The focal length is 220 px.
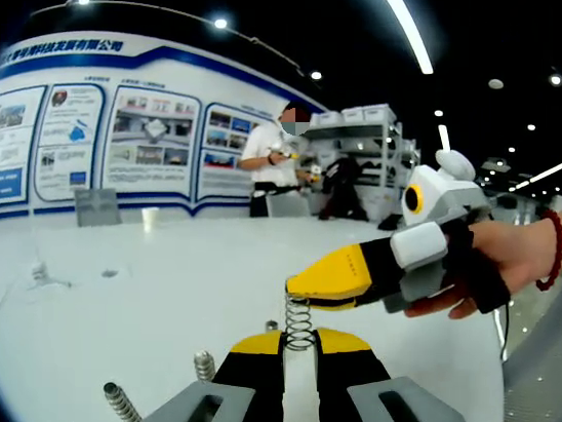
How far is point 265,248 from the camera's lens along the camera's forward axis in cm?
64.6

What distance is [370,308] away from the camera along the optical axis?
31.0cm

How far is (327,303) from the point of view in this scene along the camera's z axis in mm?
138

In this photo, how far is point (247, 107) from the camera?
246.5 centimetres

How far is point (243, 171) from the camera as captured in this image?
8.560 ft

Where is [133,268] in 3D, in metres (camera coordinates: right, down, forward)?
(-0.319, 0.115, 0.378)

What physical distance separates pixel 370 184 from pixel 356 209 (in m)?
1.406

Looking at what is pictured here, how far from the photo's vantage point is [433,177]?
0.147 metres

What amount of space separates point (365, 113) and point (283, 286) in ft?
8.067

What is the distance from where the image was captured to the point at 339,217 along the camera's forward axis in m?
2.343

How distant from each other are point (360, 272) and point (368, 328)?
0.208 m

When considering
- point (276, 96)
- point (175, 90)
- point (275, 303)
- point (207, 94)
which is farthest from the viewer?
point (276, 96)

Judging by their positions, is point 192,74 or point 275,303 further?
point 192,74

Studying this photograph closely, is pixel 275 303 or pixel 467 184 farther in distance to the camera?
pixel 275 303

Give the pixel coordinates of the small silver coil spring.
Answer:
(298, 321)

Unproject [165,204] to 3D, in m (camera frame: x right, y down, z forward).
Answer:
(-1.170, -0.081, 1.989)

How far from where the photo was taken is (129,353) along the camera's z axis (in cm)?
15.4

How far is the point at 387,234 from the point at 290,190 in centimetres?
78.7
